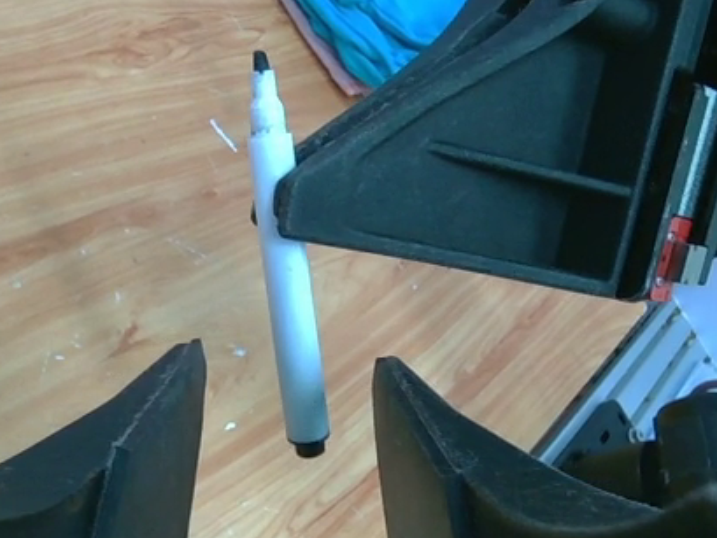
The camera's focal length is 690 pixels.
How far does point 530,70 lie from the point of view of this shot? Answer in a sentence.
The camera is 154 mm from point 530,70.
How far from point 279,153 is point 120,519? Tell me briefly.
77 mm or so.
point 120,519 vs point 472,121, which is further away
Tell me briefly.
Point 472,121, by depth.
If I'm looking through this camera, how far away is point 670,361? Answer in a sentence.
The depth is 699 mm.
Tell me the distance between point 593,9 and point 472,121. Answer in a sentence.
It comes to 35 mm.
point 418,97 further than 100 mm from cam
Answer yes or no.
yes
